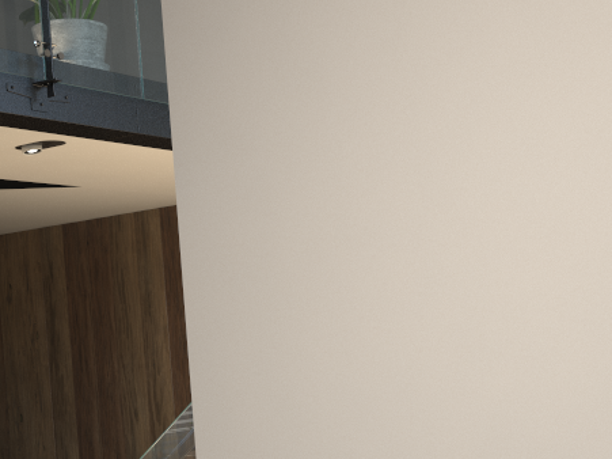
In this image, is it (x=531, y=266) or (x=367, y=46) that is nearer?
(x=531, y=266)

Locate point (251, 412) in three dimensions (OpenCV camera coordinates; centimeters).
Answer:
(-3, 10, 63)

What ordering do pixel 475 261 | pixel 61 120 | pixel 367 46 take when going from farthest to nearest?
pixel 61 120 → pixel 367 46 → pixel 475 261

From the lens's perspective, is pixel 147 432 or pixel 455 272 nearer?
pixel 455 272

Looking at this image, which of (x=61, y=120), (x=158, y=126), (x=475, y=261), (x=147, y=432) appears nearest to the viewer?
(x=475, y=261)

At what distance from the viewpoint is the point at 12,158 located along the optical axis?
7.75 meters

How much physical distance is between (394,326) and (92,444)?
35.7 ft

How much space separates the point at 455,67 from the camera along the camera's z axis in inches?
22.4

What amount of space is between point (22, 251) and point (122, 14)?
511 cm

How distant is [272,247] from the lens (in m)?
0.62

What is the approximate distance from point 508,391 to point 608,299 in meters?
0.06

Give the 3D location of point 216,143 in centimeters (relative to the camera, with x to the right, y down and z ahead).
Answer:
(-5, -5, 65)

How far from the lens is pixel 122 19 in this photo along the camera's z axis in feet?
23.2

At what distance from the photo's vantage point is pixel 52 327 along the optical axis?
11.4 metres

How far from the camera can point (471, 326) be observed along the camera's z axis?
0.56 m

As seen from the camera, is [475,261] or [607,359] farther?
[475,261]

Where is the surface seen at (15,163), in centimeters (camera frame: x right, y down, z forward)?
(-187, -42, 796)

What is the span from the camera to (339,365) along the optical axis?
599 millimetres

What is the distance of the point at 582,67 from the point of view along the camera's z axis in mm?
531

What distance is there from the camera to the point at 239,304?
0.64 meters

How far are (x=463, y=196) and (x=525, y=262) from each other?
1.8 inches

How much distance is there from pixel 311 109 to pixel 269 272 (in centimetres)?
9

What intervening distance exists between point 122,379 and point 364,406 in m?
10.5
